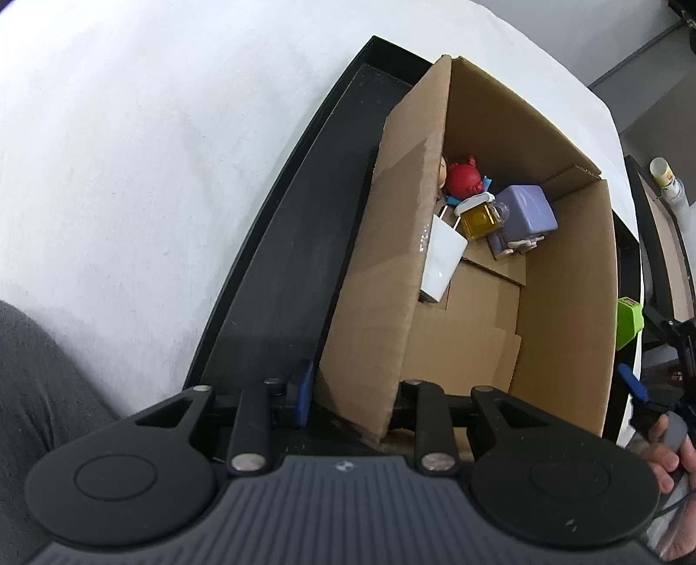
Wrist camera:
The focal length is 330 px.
Prompt: How much farther into the scene does the small yellow jar seen at [478, 219] lie than the spot at pixel [110, 245]? Reply in plain English.
Response: My estimate is 1.9in.

Prompt: Checking: how far is the white cloth seen at [130, 152] from my camera right now? Reply in plain English.
Response: Its depth is about 6.8in.

Prompt: The red figurine seen at [464, 177]: less than 20in from camera? Answer yes or no.
Response: yes

Prompt: Find the depth of the open cardboard box seen at [565, 278]. Reply in plain English.
Response: Roughly 7.3in.

Prompt: Distance of the white charger plug seen at [442, 257] from the lens? Reply in plain English.
Response: Its depth is about 7.6in.

Prompt: Need the farther of the lilac toy block seen at [524, 213] and the spot at pixel [584, 131] from the camera. Reply in plain English.
Response: The farther one is the spot at pixel [584, 131].

Prompt: What's the camera's distance to the spot at pixel [290, 257]? Reply in plain English.
Response: Estimated at 7.6in.

Prompt: How much extra depth does the spot at pixel [220, 84] have over the spot at pixel [454, 89]? Reply in plain English.
Response: My estimate is 1.6in.

